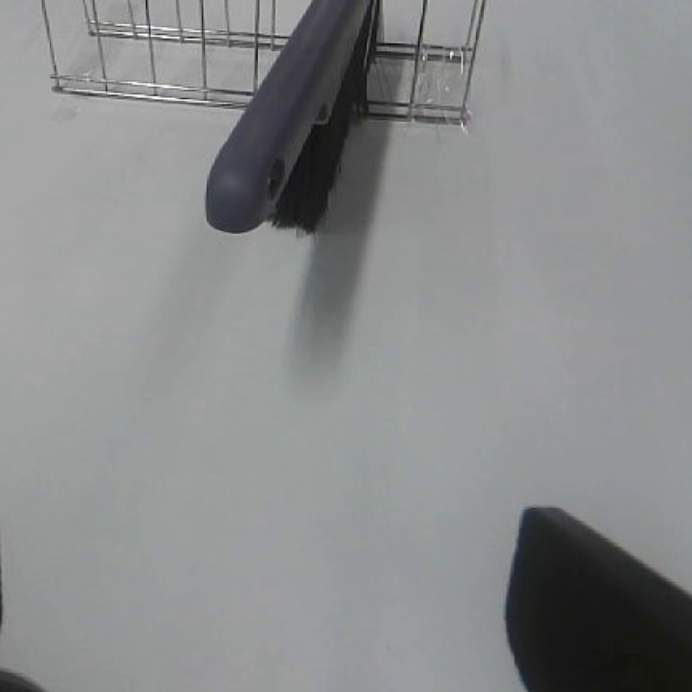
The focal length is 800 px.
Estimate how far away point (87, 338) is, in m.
0.445
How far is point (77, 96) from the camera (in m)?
0.585
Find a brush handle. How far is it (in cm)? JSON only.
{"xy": [257, 159], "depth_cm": 33.2}
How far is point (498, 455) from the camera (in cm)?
39.8
